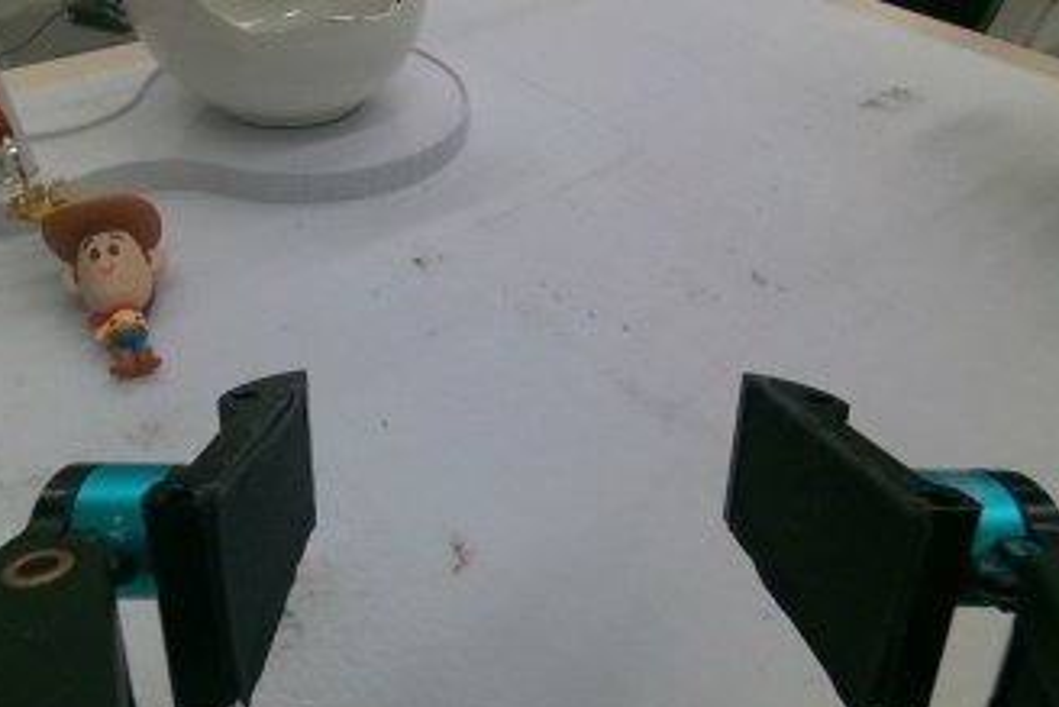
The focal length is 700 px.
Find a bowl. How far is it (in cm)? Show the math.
Position in the image: (285, 59)
Edge pixels: (159, 62), (401, 62)
Apparent span = 401 - 159 = 242 px
Physical span ≈ 10.7 cm
Distance from the camera = focal length * physical span / apparent span = 700 * 10.7 / 242 = 31.0 cm
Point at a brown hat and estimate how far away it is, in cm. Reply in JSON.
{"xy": [104, 214], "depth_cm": 25.1}
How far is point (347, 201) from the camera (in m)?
0.318
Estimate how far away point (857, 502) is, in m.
0.076
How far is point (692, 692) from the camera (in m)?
0.177
